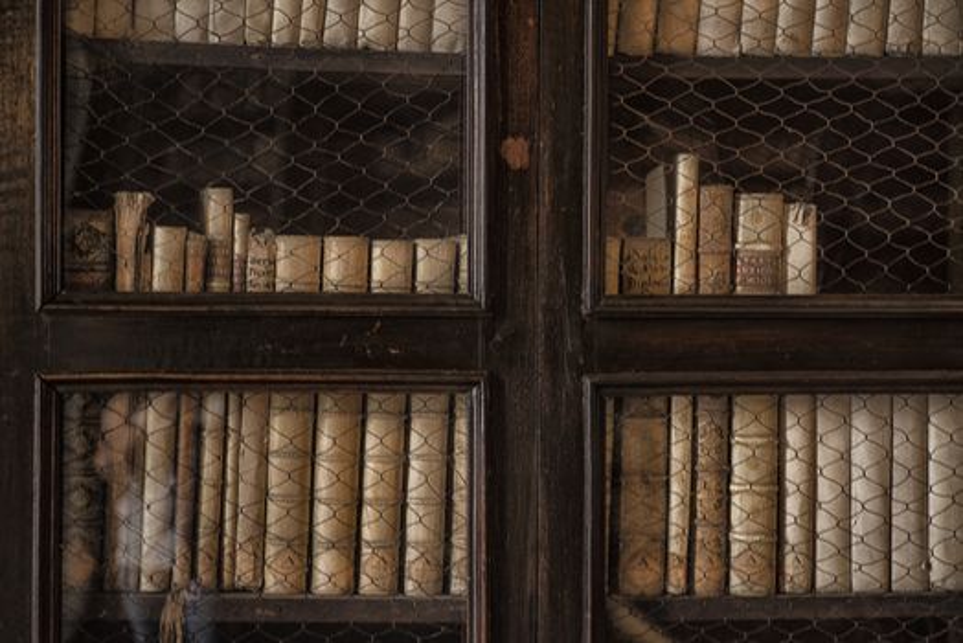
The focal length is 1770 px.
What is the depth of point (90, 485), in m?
2.71
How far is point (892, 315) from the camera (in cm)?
274.5
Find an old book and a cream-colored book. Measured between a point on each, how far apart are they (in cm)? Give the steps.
Old book: at (335, 493), depth ≈ 277.6 cm
Cream-colored book: at (289, 493), depth ≈ 276.7 cm
Gap in the image plane ≈ 7.1 cm
Depth gap = 277.6 − 276.7 = 0.9 cm
Total distance = √(gap in the image plane² + depth gap²) = √(7.1² + 0.9²) = 7.2 cm
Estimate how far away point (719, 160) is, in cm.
281.4
